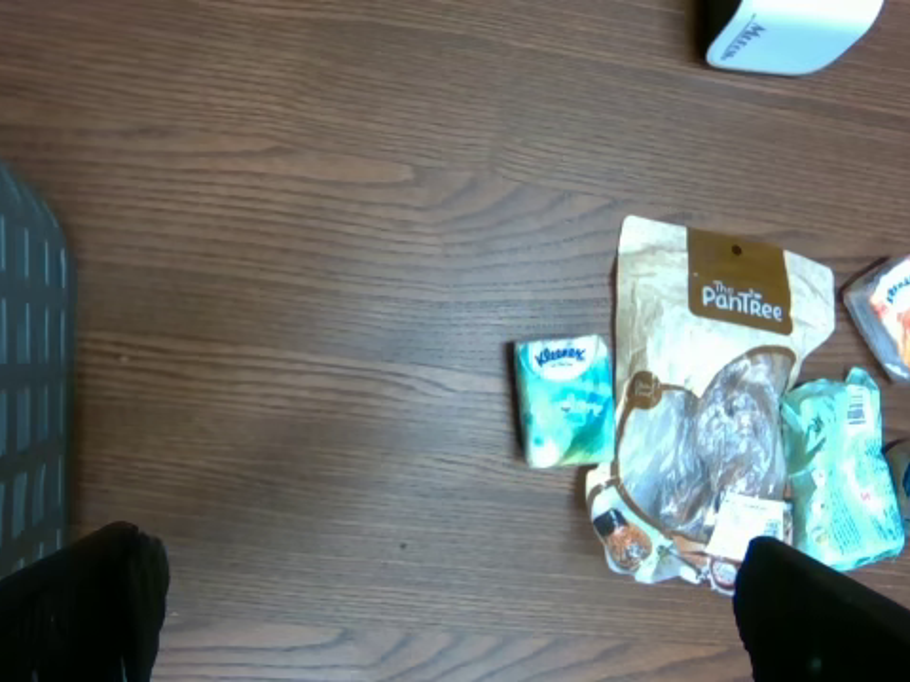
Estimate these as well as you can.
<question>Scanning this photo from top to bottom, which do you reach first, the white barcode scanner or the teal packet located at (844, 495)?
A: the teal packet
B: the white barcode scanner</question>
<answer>B</answer>
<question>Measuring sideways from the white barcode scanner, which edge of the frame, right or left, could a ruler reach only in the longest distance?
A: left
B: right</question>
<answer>A</answer>
